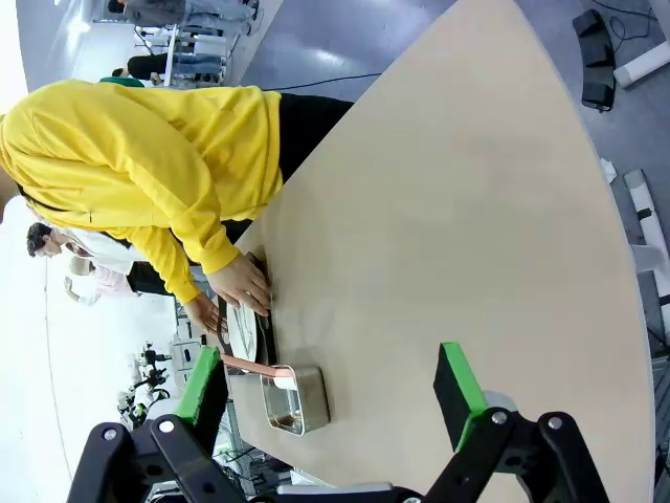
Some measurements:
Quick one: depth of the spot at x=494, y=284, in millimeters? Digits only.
345
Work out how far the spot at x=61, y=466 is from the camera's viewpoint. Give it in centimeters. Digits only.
391.6
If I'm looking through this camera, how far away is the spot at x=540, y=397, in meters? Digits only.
0.295
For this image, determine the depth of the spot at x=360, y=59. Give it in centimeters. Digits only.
193.7
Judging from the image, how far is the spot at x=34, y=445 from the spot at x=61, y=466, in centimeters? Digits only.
51.6
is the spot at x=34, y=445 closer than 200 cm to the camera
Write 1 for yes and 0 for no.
0
